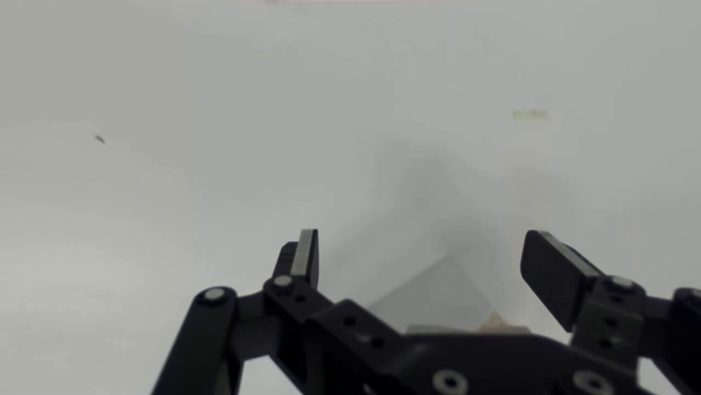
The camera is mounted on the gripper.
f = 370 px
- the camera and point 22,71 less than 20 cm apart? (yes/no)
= No
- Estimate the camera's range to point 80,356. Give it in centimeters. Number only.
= 35.1
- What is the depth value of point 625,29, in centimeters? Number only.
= 33.2
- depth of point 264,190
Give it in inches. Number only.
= 12.8
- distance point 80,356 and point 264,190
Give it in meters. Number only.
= 0.237
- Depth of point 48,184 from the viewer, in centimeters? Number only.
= 28.9
